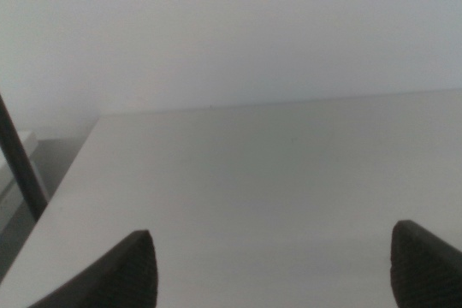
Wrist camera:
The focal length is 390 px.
### Left or right: which way must the jaws travel to line up with the dark pole?
left

### Along the approach axis only, how far from the fingertips to the dark pole (millimeters)?
264 millimeters

